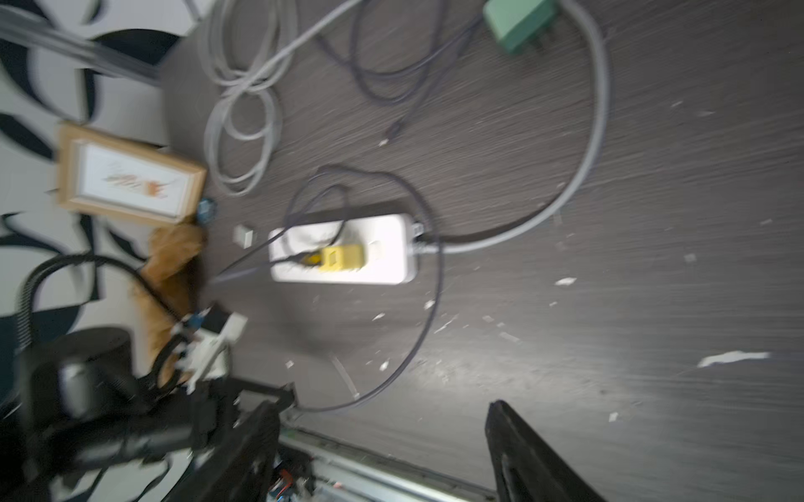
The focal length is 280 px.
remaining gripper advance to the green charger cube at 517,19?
0.230 m along the approach axis.
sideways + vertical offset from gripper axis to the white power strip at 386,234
Move 0.003 m left and 0.037 m down.
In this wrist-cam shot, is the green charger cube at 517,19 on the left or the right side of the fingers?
Right, no doubt.
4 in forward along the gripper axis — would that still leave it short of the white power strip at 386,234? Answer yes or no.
yes
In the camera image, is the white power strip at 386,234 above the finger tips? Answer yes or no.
Yes.
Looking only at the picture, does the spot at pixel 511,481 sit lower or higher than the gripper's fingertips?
The spot at pixel 511,481 is lower in the picture.
